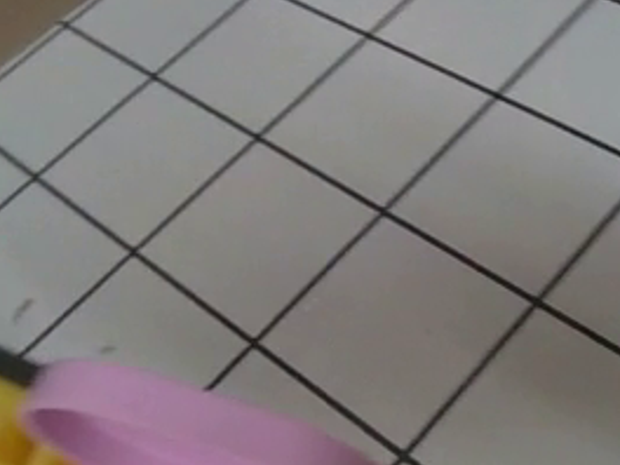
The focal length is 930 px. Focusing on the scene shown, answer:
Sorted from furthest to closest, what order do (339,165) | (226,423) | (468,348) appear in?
(339,165)
(468,348)
(226,423)

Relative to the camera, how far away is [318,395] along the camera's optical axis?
17.42 inches

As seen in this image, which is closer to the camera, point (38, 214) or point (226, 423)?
point (226, 423)

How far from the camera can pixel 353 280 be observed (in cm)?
47.6

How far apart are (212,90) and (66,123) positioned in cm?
9.7

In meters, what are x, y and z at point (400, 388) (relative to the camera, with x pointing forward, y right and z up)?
(0.432, 0.043, -0.074)

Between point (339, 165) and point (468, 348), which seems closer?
point (468, 348)

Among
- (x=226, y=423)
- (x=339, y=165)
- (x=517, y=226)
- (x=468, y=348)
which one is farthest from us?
(x=339, y=165)

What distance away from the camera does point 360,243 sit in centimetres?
49.0

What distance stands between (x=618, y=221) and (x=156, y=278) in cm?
24.5

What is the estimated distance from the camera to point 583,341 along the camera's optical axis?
16.74 inches

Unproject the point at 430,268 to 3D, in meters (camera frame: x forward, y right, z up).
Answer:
(0.469, 0.062, -0.019)

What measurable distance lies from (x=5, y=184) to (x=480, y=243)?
297 mm

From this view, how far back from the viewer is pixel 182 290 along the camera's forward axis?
0.500 m

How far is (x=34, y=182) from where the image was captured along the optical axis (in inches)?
22.68

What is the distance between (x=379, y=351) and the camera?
44.7cm

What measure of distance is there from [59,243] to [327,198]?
158 millimetres

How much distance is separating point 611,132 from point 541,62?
0.224ft

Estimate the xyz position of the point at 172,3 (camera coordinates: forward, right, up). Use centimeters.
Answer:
(65.1, -9.4, 15.7)

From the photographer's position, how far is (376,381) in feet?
1.436

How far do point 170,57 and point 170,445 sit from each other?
514mm

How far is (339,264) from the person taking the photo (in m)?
0.484
